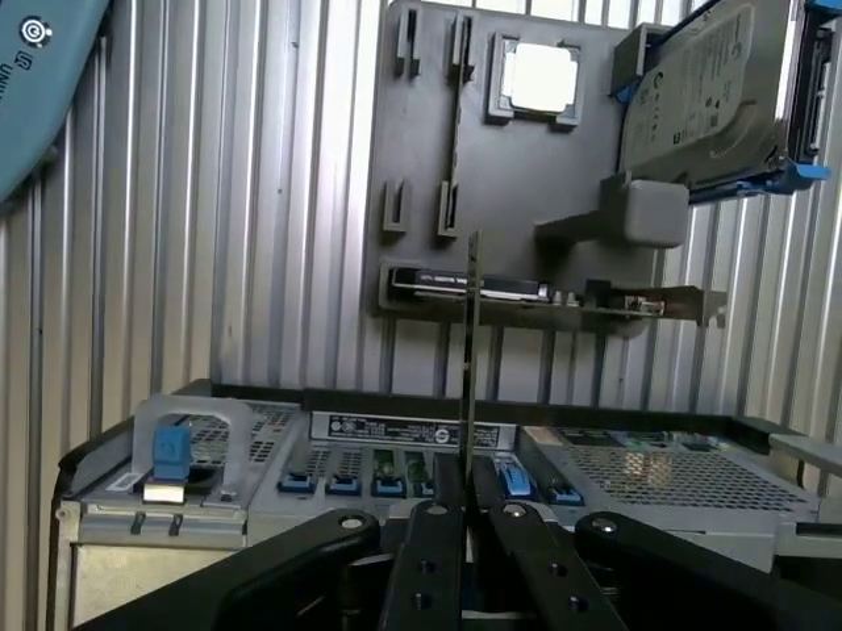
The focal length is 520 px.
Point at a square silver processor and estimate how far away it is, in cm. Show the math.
Location: (540, 72)
Endpoints: (502, 74), (577, 82)
Apparent span = sqrt((577 - 502)^2 + (82 - 74)^2) = 75 px
Actual span ≈ 5.2 cm
Depth = focal length * actual span / apparent span = 520 * 5.2 / 75 = 36.1 cm
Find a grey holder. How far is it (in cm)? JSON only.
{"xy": [159, 406], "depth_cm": 22.5}
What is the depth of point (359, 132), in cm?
35.8
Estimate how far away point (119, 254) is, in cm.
34.9
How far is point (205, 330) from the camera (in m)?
0.36
